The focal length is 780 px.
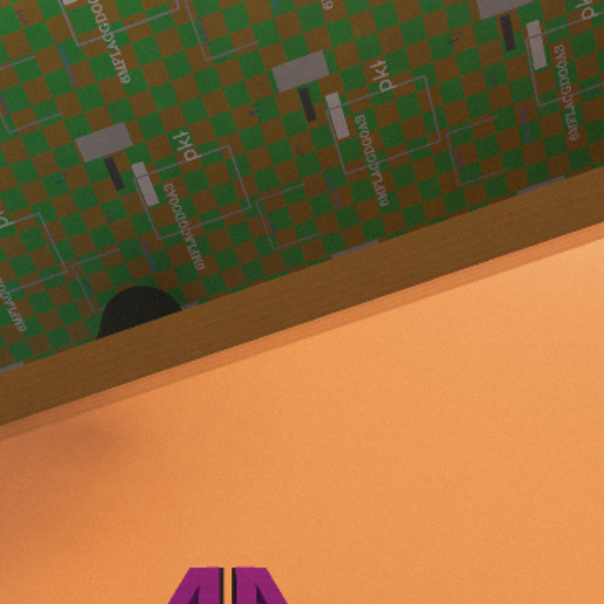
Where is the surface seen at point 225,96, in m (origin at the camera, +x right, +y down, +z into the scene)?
(-0.075, -0.200, 0.753)

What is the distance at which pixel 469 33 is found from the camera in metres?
0.759

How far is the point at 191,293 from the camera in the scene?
0.830m

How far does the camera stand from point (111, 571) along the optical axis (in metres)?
0.149

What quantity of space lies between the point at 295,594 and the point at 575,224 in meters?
0.089

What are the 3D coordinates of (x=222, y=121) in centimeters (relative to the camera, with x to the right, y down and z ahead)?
(-7.9, -17.8, 76.2)

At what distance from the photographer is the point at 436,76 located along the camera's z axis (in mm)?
772

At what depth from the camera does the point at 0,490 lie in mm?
139

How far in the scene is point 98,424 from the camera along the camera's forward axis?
13.6 cm

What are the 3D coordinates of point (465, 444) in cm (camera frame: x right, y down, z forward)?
(3.0, 2.6, 14.7)

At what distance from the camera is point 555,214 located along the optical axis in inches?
5.62

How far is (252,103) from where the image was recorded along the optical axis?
758 mm

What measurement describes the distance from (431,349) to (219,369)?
1.47 inches

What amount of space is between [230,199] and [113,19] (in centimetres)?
20.6

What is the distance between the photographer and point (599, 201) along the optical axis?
14.2 cm
